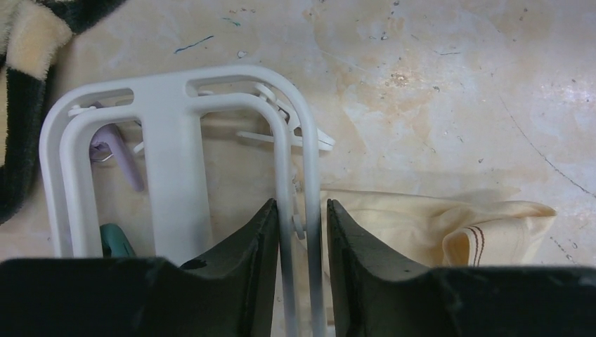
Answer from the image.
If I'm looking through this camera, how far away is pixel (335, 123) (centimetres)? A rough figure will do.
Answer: 18 centimetres
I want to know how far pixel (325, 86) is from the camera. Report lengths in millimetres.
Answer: 176 millimetres
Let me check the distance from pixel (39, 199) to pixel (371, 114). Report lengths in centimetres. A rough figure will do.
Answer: 20 centimetres
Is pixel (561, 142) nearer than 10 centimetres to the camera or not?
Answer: No
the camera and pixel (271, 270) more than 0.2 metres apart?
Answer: No
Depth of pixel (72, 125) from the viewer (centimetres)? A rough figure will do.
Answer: 14 centimetres
